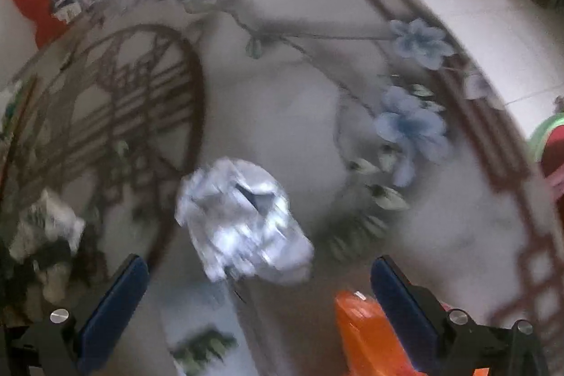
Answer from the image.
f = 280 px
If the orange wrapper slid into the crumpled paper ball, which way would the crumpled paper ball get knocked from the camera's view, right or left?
left
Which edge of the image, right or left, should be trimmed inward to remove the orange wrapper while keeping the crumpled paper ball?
right
